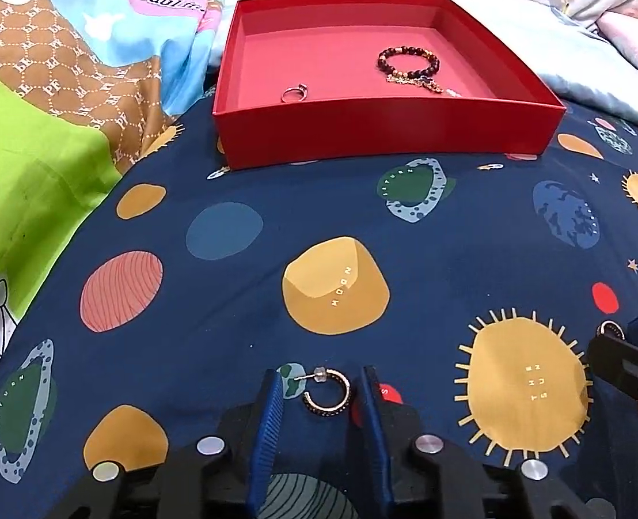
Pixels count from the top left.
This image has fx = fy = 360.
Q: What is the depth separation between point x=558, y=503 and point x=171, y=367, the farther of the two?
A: Approximately 8.2 cm.
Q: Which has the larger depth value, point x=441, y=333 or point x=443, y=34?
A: Looks like point x=443, y=34.
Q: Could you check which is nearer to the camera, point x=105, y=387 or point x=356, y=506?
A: Point x=356, y=506, by the look of it.
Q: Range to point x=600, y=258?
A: Looks like 16.1 cm.
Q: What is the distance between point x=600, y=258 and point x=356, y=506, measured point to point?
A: I get 18.7 cm.
